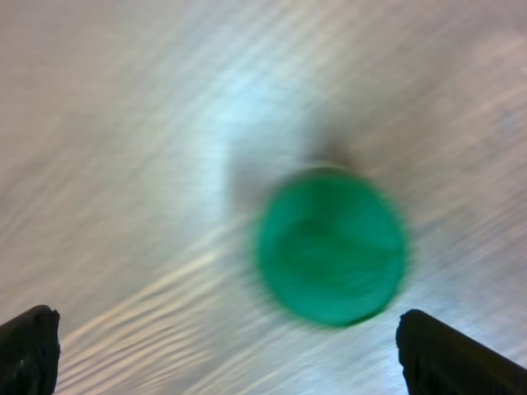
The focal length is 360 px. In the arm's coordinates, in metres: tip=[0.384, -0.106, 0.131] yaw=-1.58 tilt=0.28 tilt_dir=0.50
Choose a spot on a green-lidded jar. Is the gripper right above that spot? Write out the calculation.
Green-lidded jar: at (332, 250)
Spot straight below the gripper: (258, 246)
Gap right in the picture: about 0.032 m
Gap up in the picture: about 0.002 m
Picture right, in the arm's axes = (cos(yaw), sin(yaw)) = (cos(-1.58), sin(-1.58)) = (-0.009, -1.000)
Picture up, in the arm's axes = (-sin(yaw), cos(yaw)) = (1.000, -0.009)
Move = gap right * picture right + gap up * picture up = 0.032 * (-0.009, -1.000) + 0.002 * (1.000, -0.009) = (0.002, -0.032) m
New position = tip + move = (0.384, -0.106) + (0.002, -0.032) = (0.386, -0.138) m
Length of the move = sqrt(0.002^2 + (-0.032)^2) = 0.032 m
Lined up (within 0.02 m)? 0.032 >= 0.02, so no
